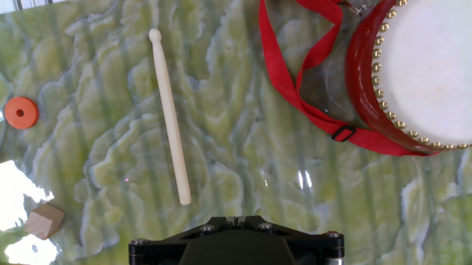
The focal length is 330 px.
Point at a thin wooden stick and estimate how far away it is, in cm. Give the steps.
Location: (169, 117)
Endpoints: (153, 28), (186, 204)
Size in the image = √((186 - 153)² + (204 - 28)²) = 179 px
Real size ≈ 22.9 cm
Depth = focal length · real size / size in the image = 330 · 22.9 / 179 = 42.2 cm
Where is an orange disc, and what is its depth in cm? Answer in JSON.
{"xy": [21, 112], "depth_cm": 43.6}
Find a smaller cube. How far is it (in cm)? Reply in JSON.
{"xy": [46, 219], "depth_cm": 42.5}
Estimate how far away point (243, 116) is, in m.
0.437
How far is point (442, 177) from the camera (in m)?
0.443
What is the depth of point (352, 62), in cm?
37.1
